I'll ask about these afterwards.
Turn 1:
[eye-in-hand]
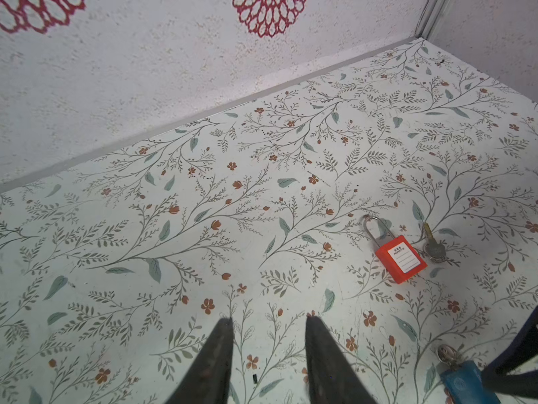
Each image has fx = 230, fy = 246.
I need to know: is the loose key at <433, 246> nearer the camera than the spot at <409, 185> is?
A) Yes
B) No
A
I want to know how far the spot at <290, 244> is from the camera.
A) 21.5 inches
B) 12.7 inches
B
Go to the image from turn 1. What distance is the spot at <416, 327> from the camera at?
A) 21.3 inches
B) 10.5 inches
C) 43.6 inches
B
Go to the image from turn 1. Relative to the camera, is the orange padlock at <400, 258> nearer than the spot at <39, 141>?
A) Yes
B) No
A
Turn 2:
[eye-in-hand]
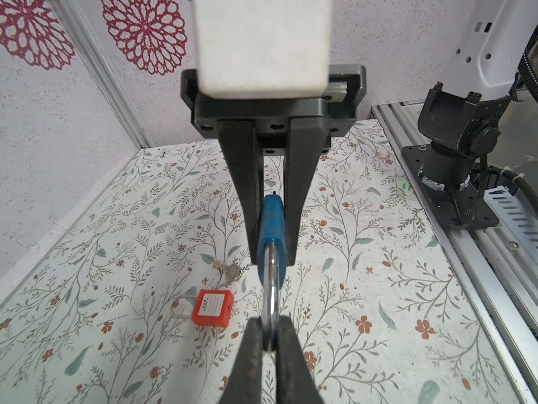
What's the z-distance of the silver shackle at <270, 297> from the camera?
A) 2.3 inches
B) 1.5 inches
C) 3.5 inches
C
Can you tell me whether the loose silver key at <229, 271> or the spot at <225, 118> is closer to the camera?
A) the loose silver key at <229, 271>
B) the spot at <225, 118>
B
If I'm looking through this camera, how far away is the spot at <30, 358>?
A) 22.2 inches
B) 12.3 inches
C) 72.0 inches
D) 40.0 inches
B
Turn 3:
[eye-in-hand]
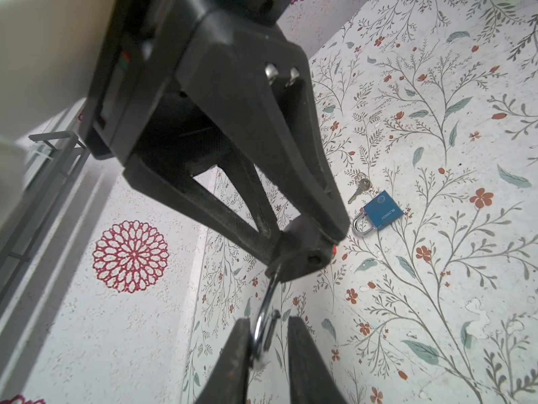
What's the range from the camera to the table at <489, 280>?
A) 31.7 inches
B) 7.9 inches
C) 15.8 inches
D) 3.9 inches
B
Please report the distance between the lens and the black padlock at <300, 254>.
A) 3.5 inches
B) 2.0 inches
A
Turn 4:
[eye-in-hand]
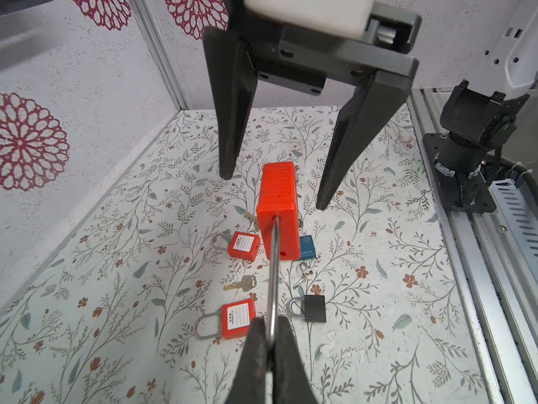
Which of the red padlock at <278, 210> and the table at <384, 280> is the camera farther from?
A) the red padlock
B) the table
B
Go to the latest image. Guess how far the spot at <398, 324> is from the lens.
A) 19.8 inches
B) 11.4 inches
B
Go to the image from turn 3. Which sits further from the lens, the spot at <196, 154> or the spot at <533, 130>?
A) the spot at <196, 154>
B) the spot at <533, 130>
B
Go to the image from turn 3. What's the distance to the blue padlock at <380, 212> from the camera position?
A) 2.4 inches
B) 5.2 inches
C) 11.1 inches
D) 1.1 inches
C
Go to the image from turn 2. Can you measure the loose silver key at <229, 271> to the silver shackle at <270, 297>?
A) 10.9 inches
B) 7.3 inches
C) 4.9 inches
A
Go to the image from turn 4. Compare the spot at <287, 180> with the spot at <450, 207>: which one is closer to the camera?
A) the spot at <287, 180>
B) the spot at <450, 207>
A
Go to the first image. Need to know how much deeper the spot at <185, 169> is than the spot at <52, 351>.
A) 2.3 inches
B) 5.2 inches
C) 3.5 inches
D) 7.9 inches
B
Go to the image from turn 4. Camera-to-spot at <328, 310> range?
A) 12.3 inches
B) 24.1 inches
A
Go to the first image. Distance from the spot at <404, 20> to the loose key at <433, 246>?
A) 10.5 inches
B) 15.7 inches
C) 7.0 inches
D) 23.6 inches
D
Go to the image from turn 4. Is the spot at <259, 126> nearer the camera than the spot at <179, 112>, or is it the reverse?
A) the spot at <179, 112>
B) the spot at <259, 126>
B
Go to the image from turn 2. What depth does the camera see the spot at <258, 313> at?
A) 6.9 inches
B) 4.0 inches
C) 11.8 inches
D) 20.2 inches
C
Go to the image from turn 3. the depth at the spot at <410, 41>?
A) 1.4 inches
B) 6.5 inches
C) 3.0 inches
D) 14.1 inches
D
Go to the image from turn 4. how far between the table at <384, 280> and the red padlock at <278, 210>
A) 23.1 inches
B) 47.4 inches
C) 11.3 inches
C
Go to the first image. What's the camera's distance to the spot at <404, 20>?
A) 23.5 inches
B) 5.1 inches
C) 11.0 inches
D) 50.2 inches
A
